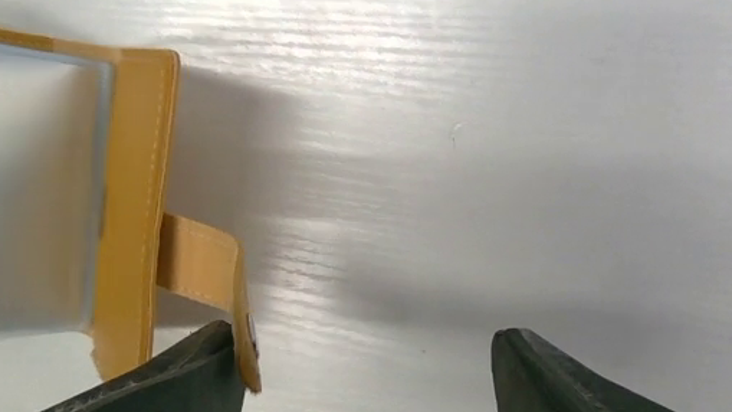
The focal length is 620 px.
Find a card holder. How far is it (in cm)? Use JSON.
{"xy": [16, 238], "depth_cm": 19.8}
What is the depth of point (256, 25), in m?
0.21
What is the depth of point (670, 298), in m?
0.21
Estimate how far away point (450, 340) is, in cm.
22.0
